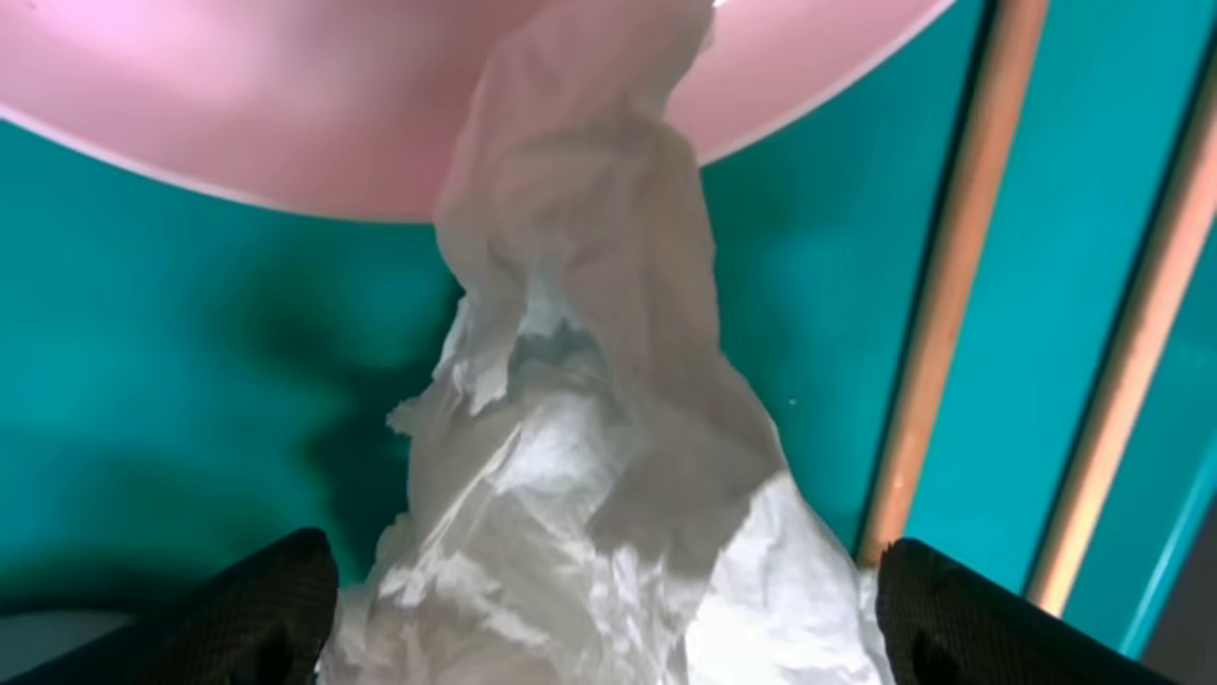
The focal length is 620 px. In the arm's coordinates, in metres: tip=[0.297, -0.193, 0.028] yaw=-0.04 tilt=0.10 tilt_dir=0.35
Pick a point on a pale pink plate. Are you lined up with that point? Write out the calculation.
Pale pink plate: at (288, 96)
Spot straight below the gripper: (604, 562)
Gap right in the image ≈ -0.043 m
Gap up in the image ≈ 0.066 m
Image right, in the arm's axes = (cos(yaw), sin(yaw)) = (cos(-0.04), sin(-0.04)) = (0.999, -0.040)
Image up, in the arm's axes = (-sin(yaw), cos(yaw)) = (0.040, 0.999)
Move = gap right × image right + gap up × image up = -0.043 × (0.999, -0.040) + 0.066 × (0.040, 0.999) = (-0.040, 0.068) m
Target = tip + move = (0.297, -0.193) + (-0.040, 0.068) = (0.257, -0.125) m
Distance to move = √((-0.040)² + 0.068²) = 0.079 m
Lined up (within 0.02 m)? 0.079 ≥ 0.02, so no
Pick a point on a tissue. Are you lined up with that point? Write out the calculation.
Tissue: at (592, 514)
Spot straight below the gripper: (604, 562)
Gap right in the image ≈ -0.001 m
Gap up in the image ≈ 0.010 m
Image right, in the arm's axes = (cos(yaw), sin(yaw)) = (cos(-0.04), sin(-0.04)) = (0.999, -0.040)
Image up, in the arm's axes = (-sin(yaw), cos(yaw)) = (0.040, 0.999)
Move = gap right × image right + gap up × image up = -0.001 × (0.999, -0.040) + 0.010 × (0.040, 0.999) = (-0.001, 0.010) m
Target = tip + move = (0.297, -0.193) + (-0.001, 0.010) = (0.296, -0.183) m
Distance to move = √((-0.001)² + 0.010²) = 0.010 m
Lined up (within 0.02 m)? 0.010 < 0.02, so yes
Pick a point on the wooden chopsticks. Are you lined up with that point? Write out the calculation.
Wooden chopsticks: at (951, 307)
Spot straight below the gripper: (604, 562)
Gap right in the image ≈ 0.067 m
Gap up in the image ≈ 0.031 m
Image right, in the arm's axes = (cos(yaw), sin(yaw)) = (cos(-0.04), sin(-0.04)) = (0.999, -0.040)
Image up, in the arm's axes = (-sin(yaw), cos(yaw)) = (0.040, 0.999)
Move = gap right × image right + gap up × image up = 0.067 × (0.999, -0.040) + 0.031 × (0.040, 0.999) = (0.068, 0.028) m
Target = tip + move = (0.297, -0.193) + (0.068, 0.028) = (0.365, -0.165) m
Distance to move = √(0.068² + 0.028²) = 0.074 m
Lined up (within 0.02 m)? 0.074 ≥ 0.02, so no
